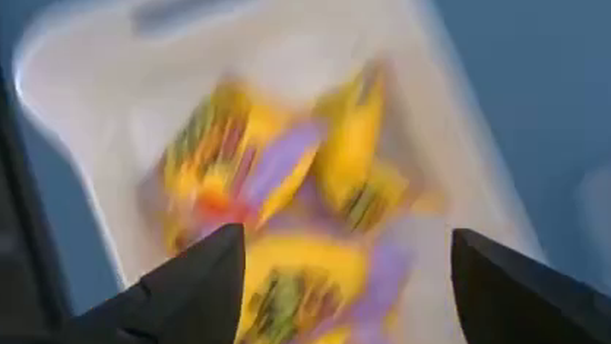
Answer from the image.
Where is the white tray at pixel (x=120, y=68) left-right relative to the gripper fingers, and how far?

Left: 9.0cm.

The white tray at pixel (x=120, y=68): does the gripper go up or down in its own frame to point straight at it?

Up.

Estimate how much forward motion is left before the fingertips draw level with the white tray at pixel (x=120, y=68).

10.5cm.

